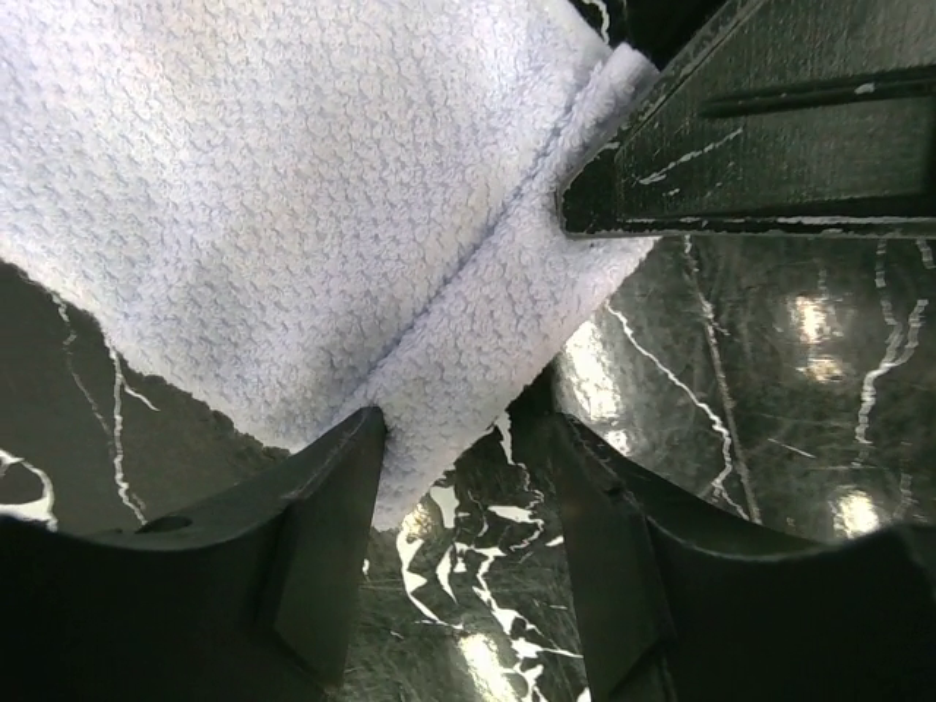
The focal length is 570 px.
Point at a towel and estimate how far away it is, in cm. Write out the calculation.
Pixel: (290, 198)
Opposite edges: (13, 263), (636, 263)
Apparent size = 636 - 13 = 623 px
Actual size ≈ 15.5 cm
Depth = focal length * actual size / apparent size = 570 * 15.5 / 623 = 14.2 cm
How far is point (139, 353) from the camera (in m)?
0.151
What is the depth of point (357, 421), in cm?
13.4
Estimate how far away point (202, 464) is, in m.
0.163
